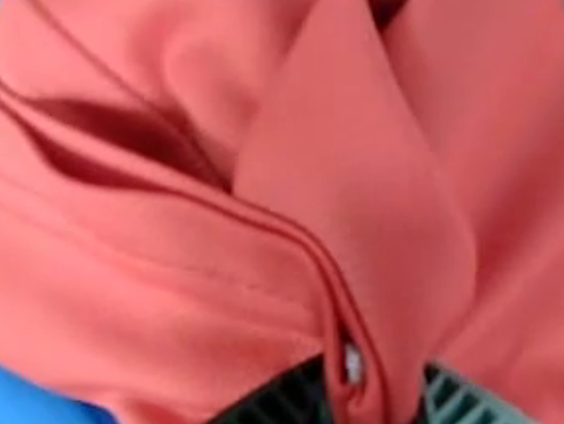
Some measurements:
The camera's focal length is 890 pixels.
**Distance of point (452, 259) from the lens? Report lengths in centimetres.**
Approximately 14.0 cm.

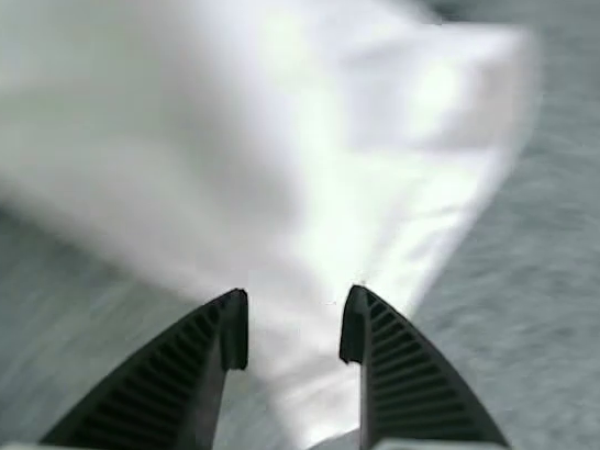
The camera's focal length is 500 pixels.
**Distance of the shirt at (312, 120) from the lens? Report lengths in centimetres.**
Approximately 19.3 cm.

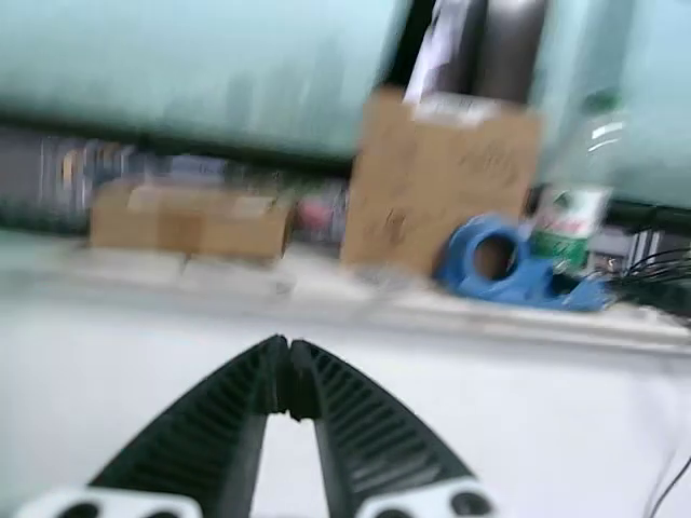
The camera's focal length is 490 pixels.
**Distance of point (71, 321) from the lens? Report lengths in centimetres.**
Approximately 52.5 cm.

